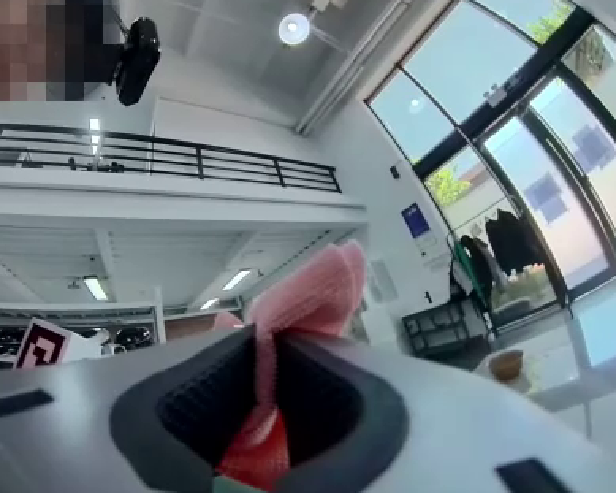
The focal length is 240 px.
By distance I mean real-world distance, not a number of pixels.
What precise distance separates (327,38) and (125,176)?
156.62 inches

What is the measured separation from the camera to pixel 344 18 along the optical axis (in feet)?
11.136

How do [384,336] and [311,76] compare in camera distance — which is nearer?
[384,336]

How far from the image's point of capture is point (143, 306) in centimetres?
183.4

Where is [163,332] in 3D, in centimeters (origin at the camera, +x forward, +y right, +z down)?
(172.0, -114.6, 74.2)

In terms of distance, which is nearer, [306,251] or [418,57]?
[418,57]

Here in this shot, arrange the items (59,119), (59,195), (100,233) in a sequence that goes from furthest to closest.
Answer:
1. (59,119)
2. (100,233)
3. (59,195)

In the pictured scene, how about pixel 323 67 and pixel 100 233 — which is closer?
pixel 100 233

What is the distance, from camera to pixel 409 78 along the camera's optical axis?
3.408m

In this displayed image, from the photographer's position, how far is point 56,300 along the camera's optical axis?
8.711 feet

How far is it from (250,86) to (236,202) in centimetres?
324.4

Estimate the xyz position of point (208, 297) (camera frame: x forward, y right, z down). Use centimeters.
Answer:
(528.5, -229.0, 124.3)

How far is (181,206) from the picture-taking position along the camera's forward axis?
2120 mm

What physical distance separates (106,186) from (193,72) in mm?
3322

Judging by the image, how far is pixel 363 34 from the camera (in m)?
3.336

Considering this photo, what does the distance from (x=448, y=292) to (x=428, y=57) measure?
3.669 metres

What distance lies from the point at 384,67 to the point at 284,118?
2.131m

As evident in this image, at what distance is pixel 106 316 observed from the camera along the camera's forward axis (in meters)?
1.828

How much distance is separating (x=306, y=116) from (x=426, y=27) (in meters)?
2.763

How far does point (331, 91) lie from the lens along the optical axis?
12.717 ft

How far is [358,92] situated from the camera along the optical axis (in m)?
3.837

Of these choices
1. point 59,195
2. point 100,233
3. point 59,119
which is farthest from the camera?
point 59,119

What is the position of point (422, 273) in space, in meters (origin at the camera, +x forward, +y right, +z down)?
(3.339, 1.617, 0.407)
